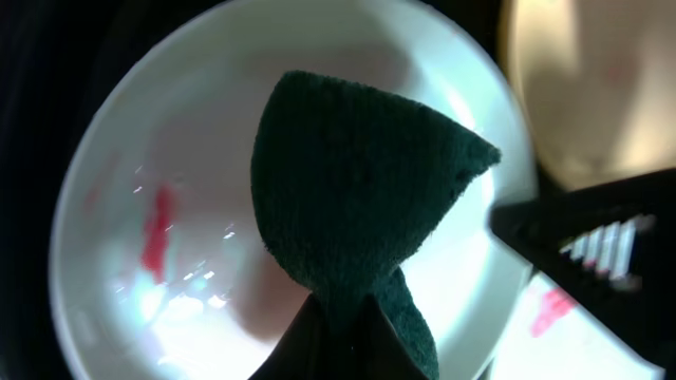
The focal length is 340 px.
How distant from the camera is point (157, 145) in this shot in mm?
121

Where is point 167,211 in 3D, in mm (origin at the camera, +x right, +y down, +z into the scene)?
(-64, 8, 125)

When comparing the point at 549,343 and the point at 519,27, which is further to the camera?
the point at 549,343

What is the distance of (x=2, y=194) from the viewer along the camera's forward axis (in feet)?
0.344

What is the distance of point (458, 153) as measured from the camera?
8.5 cm

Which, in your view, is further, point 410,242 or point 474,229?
point 474,229

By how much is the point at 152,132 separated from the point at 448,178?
10.1 centimetres

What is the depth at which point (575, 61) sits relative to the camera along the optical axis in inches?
6.95

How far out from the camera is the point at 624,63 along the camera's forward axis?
0.606 ft

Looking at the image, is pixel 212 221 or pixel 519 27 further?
pixel 519 27

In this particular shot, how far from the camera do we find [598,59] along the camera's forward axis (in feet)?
0.593

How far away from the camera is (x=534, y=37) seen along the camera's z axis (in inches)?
6.48

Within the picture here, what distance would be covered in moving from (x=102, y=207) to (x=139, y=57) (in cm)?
5.2

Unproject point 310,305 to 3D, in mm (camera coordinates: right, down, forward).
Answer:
(-7, 27, 82)

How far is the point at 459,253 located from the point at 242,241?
0.353 feet

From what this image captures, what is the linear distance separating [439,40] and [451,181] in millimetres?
91

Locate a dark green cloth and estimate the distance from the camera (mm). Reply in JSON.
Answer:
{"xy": [359, 221], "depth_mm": 80}

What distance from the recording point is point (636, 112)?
189 millimetres
